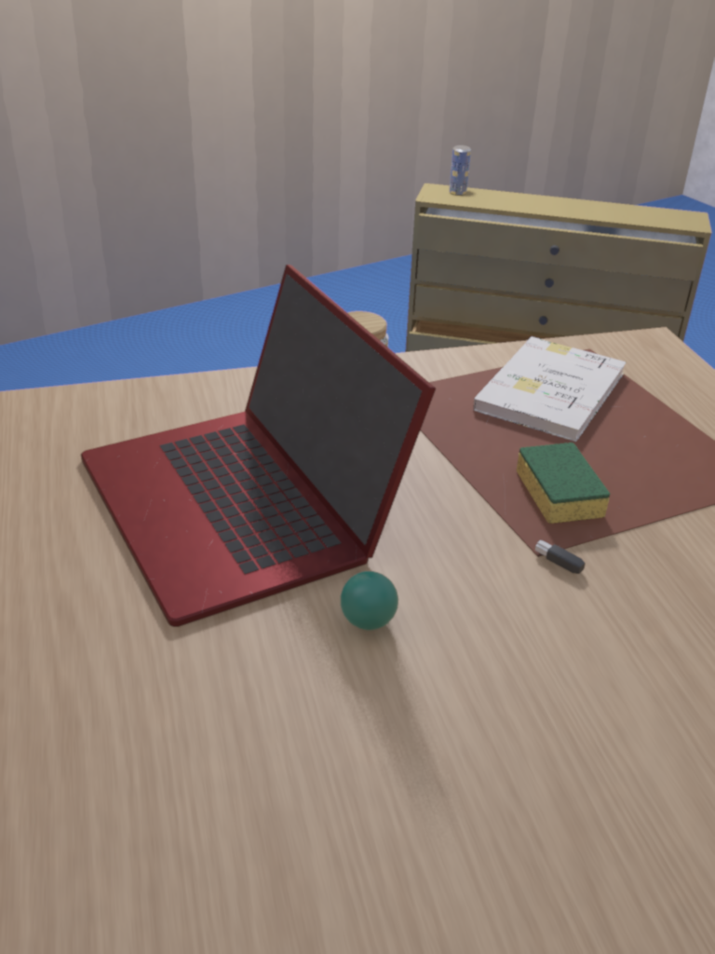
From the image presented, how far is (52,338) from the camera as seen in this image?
331.4 centimetres

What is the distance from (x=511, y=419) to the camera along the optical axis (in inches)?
49.01

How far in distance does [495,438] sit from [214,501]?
375mm

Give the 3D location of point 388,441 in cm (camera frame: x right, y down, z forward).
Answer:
(3.2, -3.6, 96.6)

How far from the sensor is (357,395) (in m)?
1.014

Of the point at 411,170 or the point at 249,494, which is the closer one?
the point at 249,494

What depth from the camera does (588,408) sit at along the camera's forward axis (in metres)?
1.243

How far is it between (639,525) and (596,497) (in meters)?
0.062

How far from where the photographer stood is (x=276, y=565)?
98.1 cm

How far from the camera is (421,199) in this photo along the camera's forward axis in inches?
109.26

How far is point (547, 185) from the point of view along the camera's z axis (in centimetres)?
425.8

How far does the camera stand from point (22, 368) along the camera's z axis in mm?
3137

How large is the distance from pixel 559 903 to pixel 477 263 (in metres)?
2.331

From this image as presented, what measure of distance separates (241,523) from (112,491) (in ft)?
0.527

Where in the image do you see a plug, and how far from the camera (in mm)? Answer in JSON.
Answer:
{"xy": [561, 557], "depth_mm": 1002}

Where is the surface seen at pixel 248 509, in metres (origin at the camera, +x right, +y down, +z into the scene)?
(-0.122, 0.036, 1.056)

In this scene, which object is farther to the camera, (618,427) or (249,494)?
(618,427)

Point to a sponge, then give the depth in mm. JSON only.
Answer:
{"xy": [562, 483], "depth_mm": 1076}

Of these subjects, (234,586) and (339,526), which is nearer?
(234,586)
